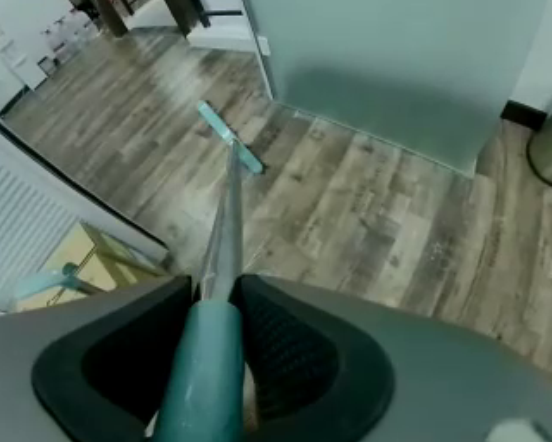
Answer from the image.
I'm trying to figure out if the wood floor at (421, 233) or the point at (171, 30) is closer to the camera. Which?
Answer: Closer: the wood floor at (421, 233)
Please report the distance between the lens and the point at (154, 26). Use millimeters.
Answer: Depth: 2046 mm.
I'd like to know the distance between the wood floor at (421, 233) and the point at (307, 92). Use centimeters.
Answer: I'd say 69.6 cm.
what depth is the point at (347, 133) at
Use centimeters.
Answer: Looks like 107.1 cm.
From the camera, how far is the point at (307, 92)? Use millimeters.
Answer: Around 1023 mm.
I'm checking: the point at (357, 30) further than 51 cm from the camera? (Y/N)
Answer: Y
